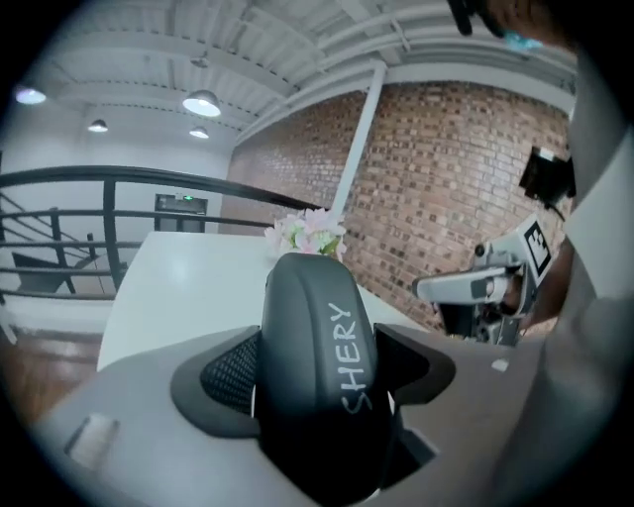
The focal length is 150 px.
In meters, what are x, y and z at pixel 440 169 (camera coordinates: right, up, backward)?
(0.802, 0.538, -0.736)

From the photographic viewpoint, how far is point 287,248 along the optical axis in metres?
0.308

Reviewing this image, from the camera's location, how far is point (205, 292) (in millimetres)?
240

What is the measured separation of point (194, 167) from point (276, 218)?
3.877m

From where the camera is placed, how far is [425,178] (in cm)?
81.1

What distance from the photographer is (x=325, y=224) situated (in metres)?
0.330

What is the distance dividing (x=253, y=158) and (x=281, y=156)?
1.304 m

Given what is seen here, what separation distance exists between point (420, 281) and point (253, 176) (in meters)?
3.348

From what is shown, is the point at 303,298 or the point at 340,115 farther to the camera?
the point at 340,115

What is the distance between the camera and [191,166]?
10.668 feet

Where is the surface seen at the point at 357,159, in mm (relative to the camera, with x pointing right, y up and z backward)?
(307, 710, -1022)

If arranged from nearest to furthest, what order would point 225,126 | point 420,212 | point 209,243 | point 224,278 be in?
point 224,278, point 209,243, point 420,212, point 225,126

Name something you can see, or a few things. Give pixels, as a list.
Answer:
- glasses case (318, 337)

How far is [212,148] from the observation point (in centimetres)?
343.1

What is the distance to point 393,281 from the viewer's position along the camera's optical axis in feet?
3.219

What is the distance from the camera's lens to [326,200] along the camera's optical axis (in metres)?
1.428

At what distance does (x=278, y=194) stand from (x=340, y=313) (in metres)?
1.038

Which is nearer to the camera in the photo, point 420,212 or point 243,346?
point 243,346
